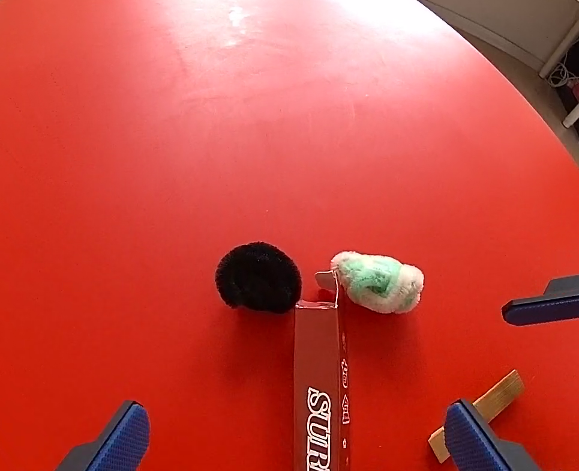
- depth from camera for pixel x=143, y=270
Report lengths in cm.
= 14.5
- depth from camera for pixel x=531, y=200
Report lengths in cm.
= 21.4
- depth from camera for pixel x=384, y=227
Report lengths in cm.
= 17.6
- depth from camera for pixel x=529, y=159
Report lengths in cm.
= 24.0
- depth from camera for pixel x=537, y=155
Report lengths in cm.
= 24.6
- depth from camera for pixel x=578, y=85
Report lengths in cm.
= 133.7
